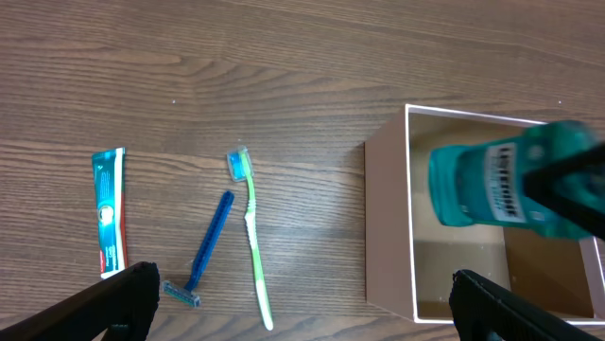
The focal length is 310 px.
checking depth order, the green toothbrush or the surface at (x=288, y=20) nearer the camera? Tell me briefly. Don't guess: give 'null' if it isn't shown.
Closer: the green toothbrush
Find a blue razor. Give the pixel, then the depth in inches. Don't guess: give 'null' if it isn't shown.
(x=205, y=251), 12.1 inches
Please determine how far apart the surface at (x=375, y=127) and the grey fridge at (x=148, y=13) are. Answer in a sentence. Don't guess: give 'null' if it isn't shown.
null
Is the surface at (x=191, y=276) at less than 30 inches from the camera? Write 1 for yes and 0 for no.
1
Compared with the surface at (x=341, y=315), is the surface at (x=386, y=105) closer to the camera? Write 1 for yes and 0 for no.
0
